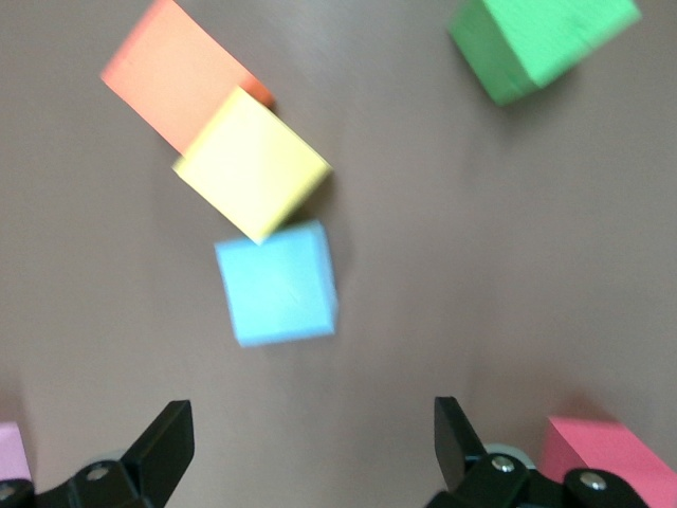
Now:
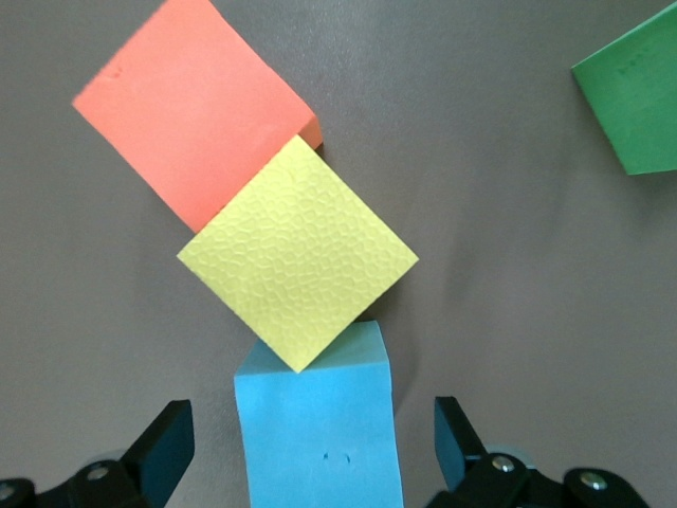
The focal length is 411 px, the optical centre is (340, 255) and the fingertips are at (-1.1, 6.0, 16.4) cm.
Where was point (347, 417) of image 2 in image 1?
[294, 275]
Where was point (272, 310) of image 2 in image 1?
[235, 200]
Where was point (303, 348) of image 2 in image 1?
[259, 227]
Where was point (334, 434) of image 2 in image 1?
[287, 286]
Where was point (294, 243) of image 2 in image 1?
[244, 156]
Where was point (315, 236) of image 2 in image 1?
[256, 150]
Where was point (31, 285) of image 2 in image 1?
[81, 212]
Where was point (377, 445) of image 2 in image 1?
[314, 292]
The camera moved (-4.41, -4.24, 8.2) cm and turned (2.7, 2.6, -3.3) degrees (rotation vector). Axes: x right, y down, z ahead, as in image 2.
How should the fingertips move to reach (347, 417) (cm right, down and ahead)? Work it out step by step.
Same point in image 1: (294, 275)
Lens distortion: small
With the camera's turn undone = (294, 275) rotated by (-2.7, -2.6, 3.3) degrees = (273, 291)
Disparity in y = 291 - 417 = -126 px
Pixels from centre = 291 - 255 = 36 px
Depth = (focal length · move down - pixels from centre · move ahead) / disparity = (411 · (-4.24) - 36 · 8.2) / (-126) = (-1742.64 - 295.2) / (-126) = -2037.84 / (-126) = 16.2 cm
Right of the camera = (x - centre x) · depth / focal length = (347 - 340) · 16.2 / 411 = 0.3 cm
Down from the camera = (y - centre y) · depth / focal length = (417 - 255) · 16.2 / 411 = 6.4 cm
Offset = (right, down, depth) - fingertips = (0.3, 6.4, 16.2) - (-1.1, 6.0, 16.4) = (1.4, 0.4, -0.2) cm
Would closing now pinch that exact spot? yes
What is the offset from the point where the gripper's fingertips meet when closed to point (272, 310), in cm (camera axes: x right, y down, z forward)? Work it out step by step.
Same point in image 1: (235, 200)
Lens distortion: small
With the camera's turn undone = (235, 200) rotated by (-2.7, -2.6, 3.3) degrees = (218, 213)
Disparity in y = 213 - 310 = -97 px
Pixels from centre = 213 - 255 = -42 px
Depth = (focal length · move down - pixels from centre · move ahead) / disparity = (411 · (-4.24) - (-42) · 8.2) / (-97) = (-1742.64 - (-344.4)) / (-97) = -1398.24 / (-97) = 14.4 cm
Right of the camera = (x - centre x) · depth / focal length = (272 - 340) · 14.4 / 411 = -2.4 cm
Down from the camera = (y - centre y) · depth / focal length = (310 - 255) · 14.4 / 411 = 1.9 cm
Offset = (right, down, depth) - fingertips = (-2.4, 1.9, 14.4) - (-1.1, 6.0, 16.4) = (-1.3, -4.1, -2.0) cm
Would closing now pinch that exact spot? no
